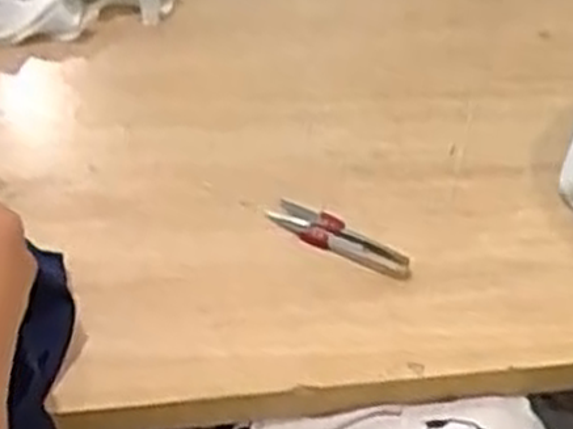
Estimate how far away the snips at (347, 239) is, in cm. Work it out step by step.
Endpoints: (267, 210), (410, 267)
Actual size ≈ 10.1 cm
Size in pixels = √((410 − 267)² + (267 − 210)²) = 154 px
Focal length ≈ 1020 px
Depth = focal length × actual size ÷ size in pixels = 1020 × 10.1 ÷ 154 = 66.9 cm
